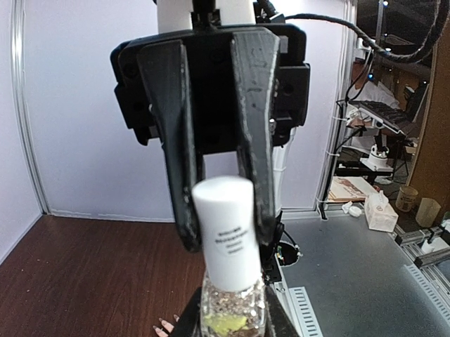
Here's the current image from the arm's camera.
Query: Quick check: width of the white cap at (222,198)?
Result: Around 1.4 cm
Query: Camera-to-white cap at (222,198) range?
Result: Around 5.5 cm
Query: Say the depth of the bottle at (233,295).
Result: Around 6.4 cm
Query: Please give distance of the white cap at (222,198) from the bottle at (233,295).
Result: Around 3.2 cm
